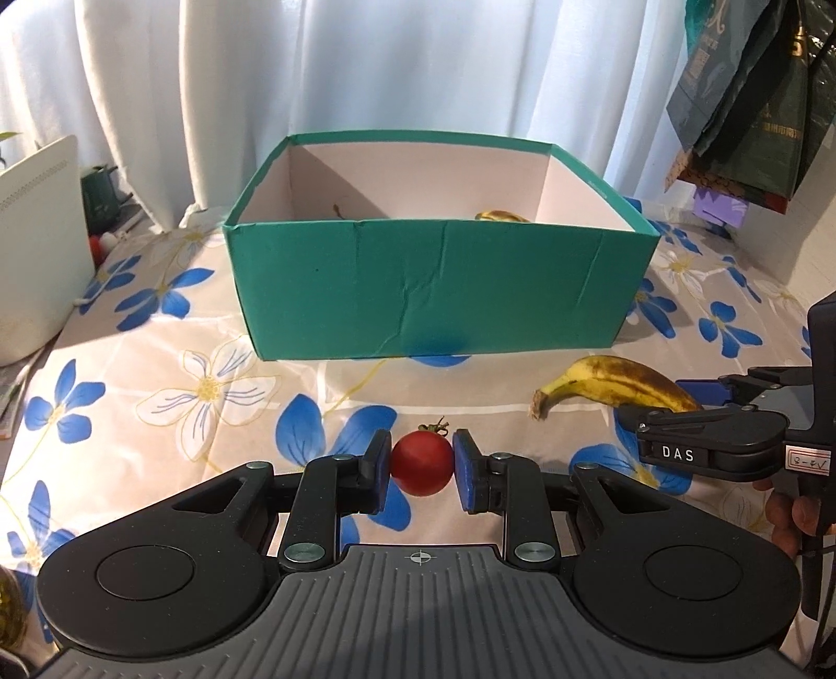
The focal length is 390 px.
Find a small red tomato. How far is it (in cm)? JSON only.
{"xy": [422, 456], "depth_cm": 13.4}
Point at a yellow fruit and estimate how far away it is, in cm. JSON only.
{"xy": [611, 380], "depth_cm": 24.5}
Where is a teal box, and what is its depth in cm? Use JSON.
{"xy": [361, 250], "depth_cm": 21.3}
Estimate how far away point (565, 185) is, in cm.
35.7
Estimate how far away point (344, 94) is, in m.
0.418
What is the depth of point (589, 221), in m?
0.324
